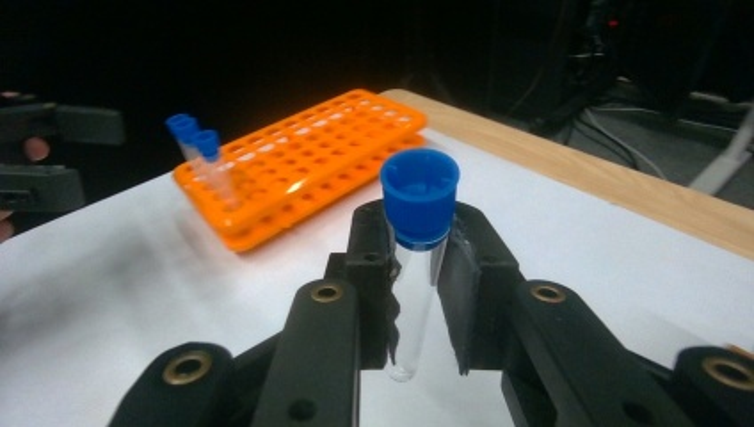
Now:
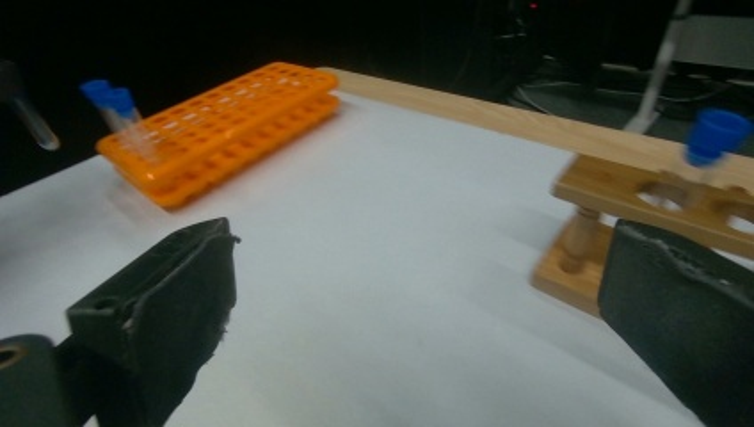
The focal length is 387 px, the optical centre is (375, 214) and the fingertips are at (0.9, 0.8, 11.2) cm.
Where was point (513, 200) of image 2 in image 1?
[633, 299]
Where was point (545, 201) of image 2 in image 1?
[673, 308]
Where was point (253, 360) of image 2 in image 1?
out of view
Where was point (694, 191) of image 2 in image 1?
out of view
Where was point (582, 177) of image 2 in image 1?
out of view
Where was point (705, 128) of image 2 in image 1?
out of view
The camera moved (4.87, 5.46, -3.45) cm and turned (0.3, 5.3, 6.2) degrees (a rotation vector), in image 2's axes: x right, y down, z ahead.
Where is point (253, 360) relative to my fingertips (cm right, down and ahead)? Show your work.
In image 1: out of view, so can't triangulate
Estimated depth ≈ 23.9 cm
Right of the camera = (x - centre x) * depth / focal length = (253 - 375) * 23.9 / 387 = -7.5 cm
Down from the camera = (y - centre y) * depth / focal length = (360 - 214) * 23.9 / 387 = 9.0 cm
Offset = (right, down, depth) - fingertips = (-7.5, 9.0, 23.9) - (0.9, 0.8, 11.2) = (-8.4, 8.2, 12.7) cm
Would closing now pinch that exact spot? no
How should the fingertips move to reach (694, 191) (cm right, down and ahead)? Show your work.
In image 1: out of view, so can't triangulate
Estimated depth ≈ 17.1 cm
Right of the camera ≈ 14.3 cm
Down from the camera ≈ -1.0 cm
Offset = (right, down, depth) - fingertips = (14.3, -1.0, 17.1) - (0.9, 0.8, 11.2) = (13.4, -1.8, 5.9) cm
Would closing now pinch that exact spot? no
